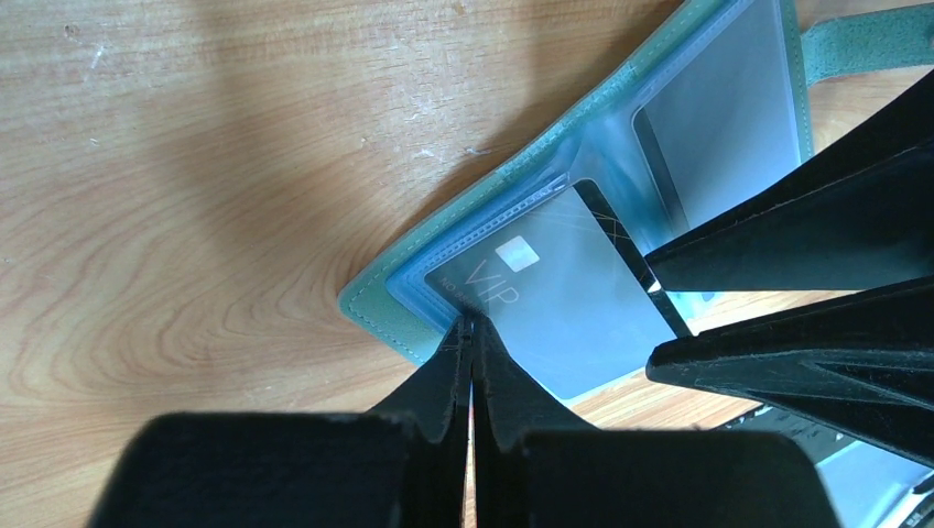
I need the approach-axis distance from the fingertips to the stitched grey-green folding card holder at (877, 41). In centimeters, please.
6.2 centimeters
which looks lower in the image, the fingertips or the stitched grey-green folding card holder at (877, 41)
the fingertips
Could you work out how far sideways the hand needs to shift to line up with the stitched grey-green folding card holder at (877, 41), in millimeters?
121 millimeters to the right
